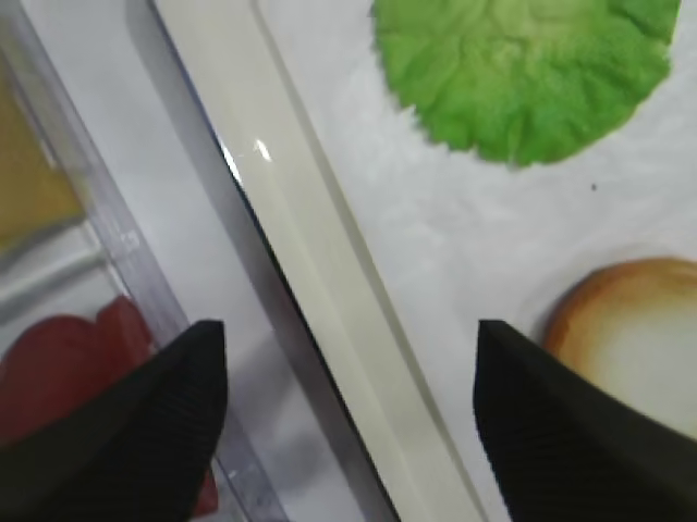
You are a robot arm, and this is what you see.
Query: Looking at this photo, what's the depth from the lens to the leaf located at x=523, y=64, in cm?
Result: 20.9 cm.
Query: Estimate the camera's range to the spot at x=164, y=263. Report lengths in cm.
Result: 23.3 cm.
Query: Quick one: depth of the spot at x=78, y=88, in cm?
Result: 22.0 cm.
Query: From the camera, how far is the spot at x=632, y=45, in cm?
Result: 20.6 cm.
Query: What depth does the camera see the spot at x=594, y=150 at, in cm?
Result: 21.6 cm.
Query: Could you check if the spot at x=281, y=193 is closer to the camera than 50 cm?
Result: Yep.
